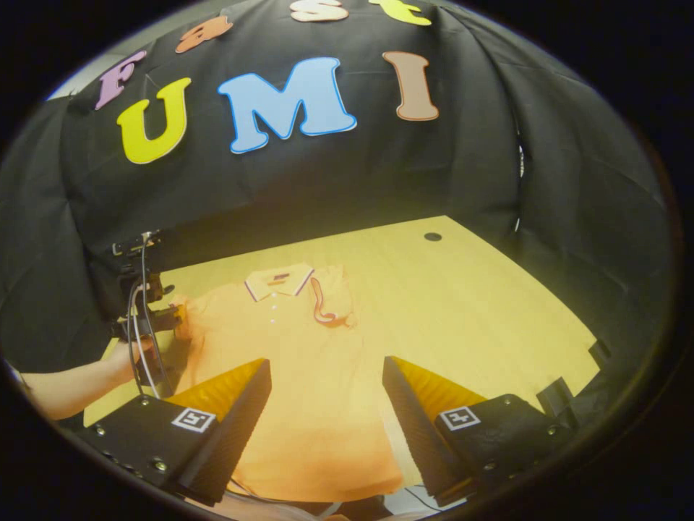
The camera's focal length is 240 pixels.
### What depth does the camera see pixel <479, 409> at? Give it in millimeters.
65

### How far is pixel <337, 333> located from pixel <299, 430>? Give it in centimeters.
20.2

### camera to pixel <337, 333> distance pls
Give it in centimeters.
38.6

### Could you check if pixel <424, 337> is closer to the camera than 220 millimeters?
No.

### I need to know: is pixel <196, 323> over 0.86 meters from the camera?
No.

